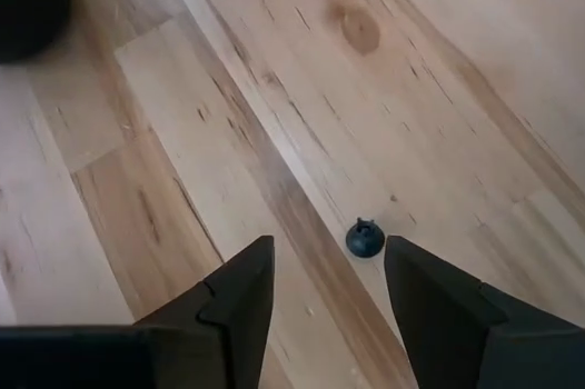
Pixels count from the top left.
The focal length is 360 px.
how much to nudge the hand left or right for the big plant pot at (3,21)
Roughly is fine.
139 mm left
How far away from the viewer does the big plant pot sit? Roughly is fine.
153 mm
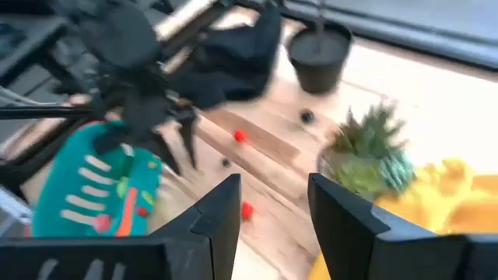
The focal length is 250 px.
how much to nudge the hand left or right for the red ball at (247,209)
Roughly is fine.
21 mm left
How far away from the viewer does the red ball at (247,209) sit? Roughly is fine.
400 mm
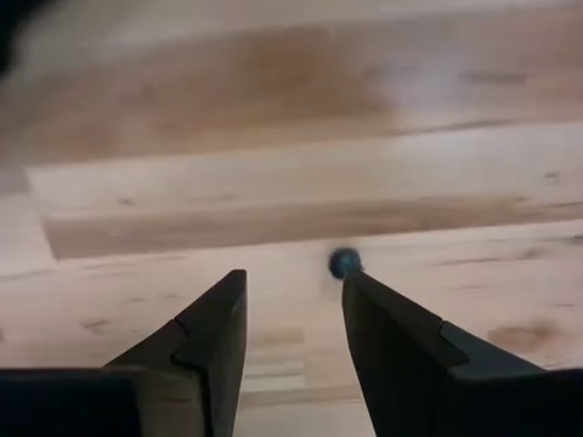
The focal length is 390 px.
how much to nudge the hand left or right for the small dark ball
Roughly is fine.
26 mm right
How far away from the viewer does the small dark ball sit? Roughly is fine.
179 mm
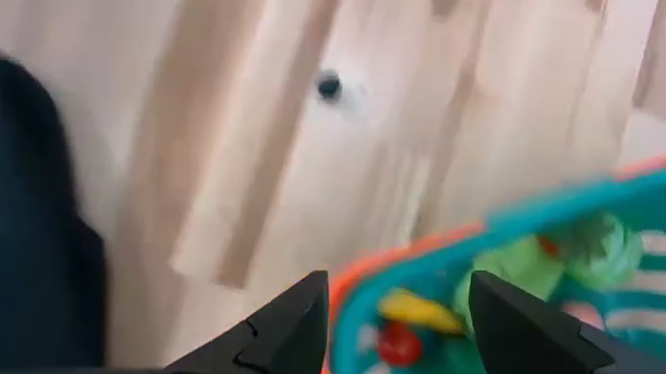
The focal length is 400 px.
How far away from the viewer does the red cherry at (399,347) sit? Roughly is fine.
248 mm
